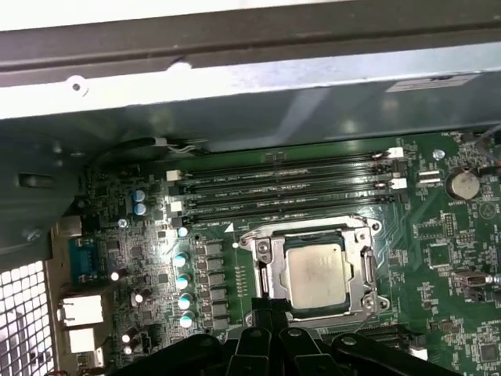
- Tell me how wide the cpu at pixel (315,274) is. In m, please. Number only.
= 0.039
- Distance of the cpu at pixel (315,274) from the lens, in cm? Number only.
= 21.1
